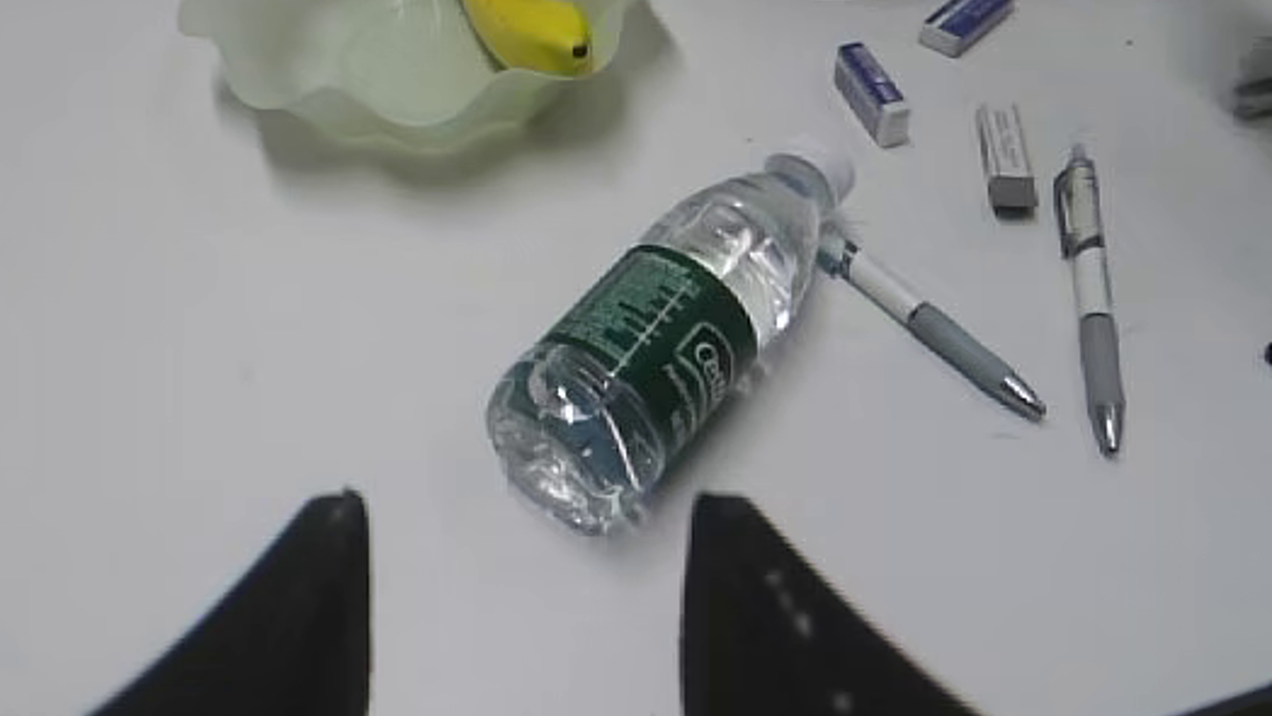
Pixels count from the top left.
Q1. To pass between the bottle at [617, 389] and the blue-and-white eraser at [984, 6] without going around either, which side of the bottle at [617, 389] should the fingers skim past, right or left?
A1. right

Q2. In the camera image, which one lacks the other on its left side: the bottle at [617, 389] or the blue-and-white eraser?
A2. the bottle

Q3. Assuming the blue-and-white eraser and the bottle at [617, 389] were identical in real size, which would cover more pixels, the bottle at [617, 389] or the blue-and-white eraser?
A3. the bottle

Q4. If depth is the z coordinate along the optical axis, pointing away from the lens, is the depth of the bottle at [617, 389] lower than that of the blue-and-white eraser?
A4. yes

